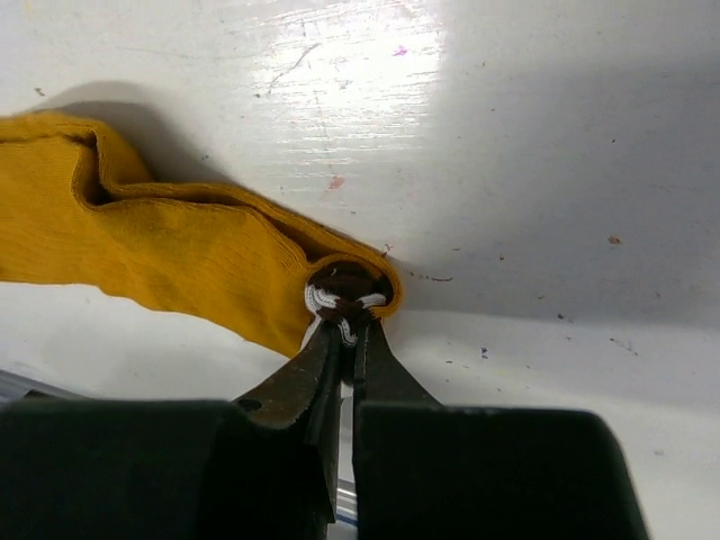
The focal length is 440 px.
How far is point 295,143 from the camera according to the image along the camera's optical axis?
0.391ft

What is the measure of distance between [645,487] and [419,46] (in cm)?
19.4

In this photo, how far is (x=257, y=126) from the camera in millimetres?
120

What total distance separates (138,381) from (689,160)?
1.147 feet

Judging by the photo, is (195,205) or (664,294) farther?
(195,205)

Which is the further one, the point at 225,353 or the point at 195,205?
the point at 225,353

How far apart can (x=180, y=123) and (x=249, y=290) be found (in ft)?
0.207

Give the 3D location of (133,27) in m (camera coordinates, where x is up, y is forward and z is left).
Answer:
(0.061, 0.111, 0.060)

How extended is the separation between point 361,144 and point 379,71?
0.020 metres

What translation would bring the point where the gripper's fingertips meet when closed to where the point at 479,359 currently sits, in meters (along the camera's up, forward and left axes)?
(-0.014, 0.008, -0.045)

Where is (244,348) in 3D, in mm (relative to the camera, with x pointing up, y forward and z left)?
(-40, 219, 62)

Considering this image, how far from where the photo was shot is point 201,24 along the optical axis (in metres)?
0.104

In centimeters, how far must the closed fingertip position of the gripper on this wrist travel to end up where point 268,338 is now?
5.2

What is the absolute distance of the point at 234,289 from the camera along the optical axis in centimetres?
16.5

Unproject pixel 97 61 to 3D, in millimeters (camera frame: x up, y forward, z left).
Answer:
(58, 123, 76)

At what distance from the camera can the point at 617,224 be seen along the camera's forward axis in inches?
4.05

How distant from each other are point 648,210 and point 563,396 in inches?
3.28

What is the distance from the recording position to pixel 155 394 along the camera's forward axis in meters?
0.330

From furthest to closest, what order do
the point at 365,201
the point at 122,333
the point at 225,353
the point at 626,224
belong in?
the point at 122,333 > the point at 225,353 > the point at 365,201 > the point at 626,224

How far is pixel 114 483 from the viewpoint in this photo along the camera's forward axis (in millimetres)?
30

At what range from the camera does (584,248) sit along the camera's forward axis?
0.362 ft

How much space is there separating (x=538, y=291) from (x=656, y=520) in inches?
5.92

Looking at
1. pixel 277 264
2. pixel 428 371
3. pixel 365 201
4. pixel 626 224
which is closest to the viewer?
pixel 626 224

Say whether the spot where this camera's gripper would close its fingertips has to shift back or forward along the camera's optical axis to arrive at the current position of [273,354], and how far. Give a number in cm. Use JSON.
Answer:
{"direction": "forward", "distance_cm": 6.3}

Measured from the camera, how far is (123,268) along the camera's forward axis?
7.14 inches

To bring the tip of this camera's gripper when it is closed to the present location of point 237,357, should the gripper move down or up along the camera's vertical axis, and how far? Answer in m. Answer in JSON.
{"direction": "down", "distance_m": 0.028}

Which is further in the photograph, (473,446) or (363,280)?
(363,280)
